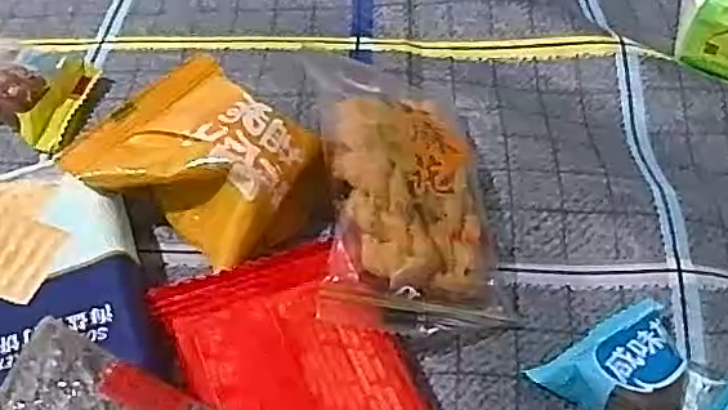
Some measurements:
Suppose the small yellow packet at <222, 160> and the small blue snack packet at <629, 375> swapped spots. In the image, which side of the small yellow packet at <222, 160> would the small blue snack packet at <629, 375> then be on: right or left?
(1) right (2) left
2
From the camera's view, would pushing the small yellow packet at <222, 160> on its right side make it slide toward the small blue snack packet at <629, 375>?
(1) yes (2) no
2
